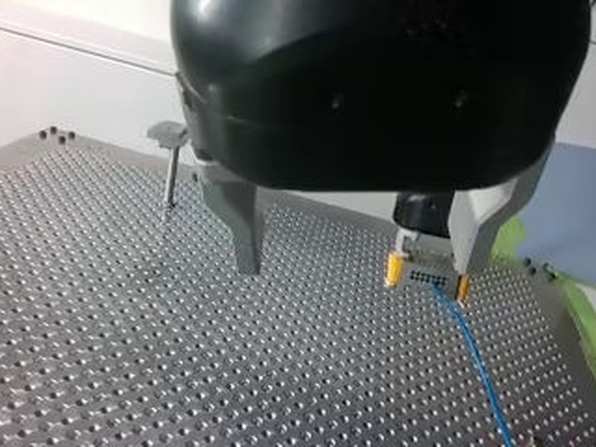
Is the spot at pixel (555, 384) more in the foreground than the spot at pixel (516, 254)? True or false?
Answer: True.
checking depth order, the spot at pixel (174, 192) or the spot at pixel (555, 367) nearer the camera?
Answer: spot at pixel (555, 367)
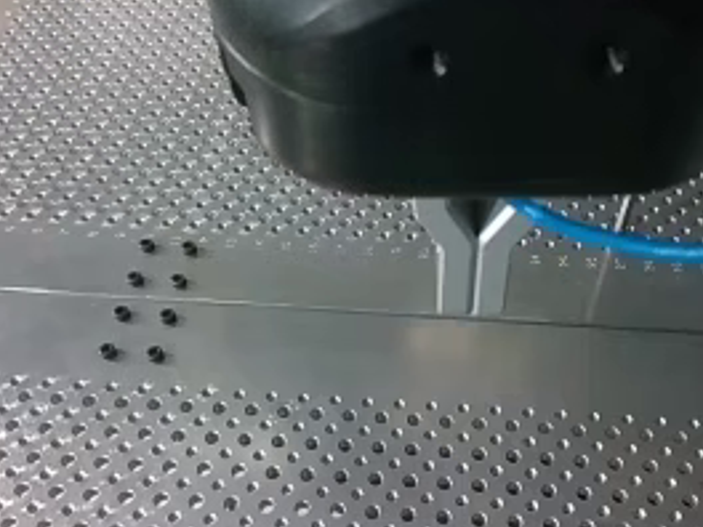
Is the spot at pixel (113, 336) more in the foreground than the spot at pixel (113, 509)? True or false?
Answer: False.
